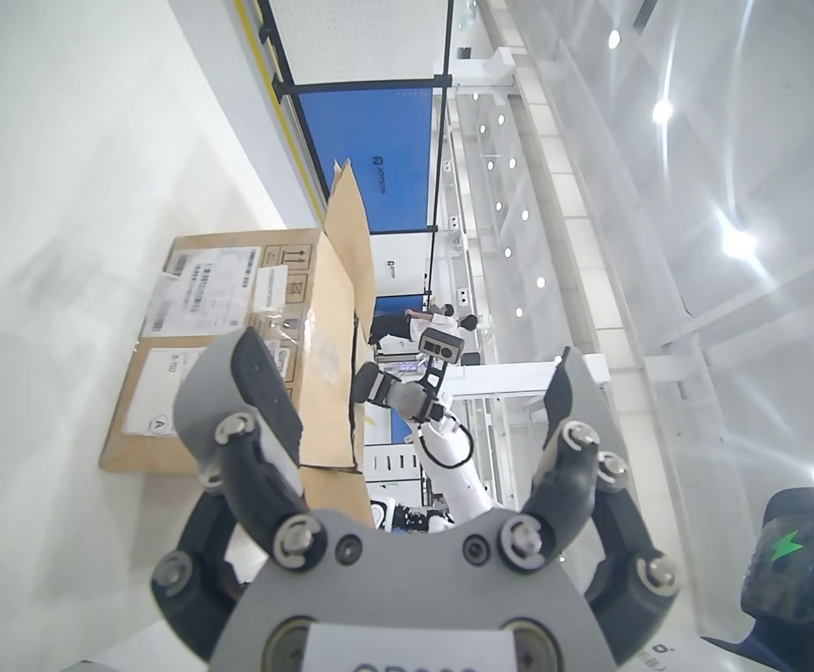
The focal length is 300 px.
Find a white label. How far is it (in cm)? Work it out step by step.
Position in the image: (165, 370)
Opposite edges: (147, 435), (176, 348)
Size in pixels = sqrt((176 - 147)^2 + (435 - 348)^2) = 92 px
Physical size: about 7.5 cm
Distance from the camera = focal length * physical size / size in pixels = 300 * 7.5 / 92 = 24.5 cm
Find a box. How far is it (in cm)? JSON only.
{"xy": [303, 287], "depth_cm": 28.9}
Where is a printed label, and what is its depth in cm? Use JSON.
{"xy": [269, 287], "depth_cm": 28.7}
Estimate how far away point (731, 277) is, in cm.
339.8
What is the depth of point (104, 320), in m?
0.236
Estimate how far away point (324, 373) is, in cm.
30.0
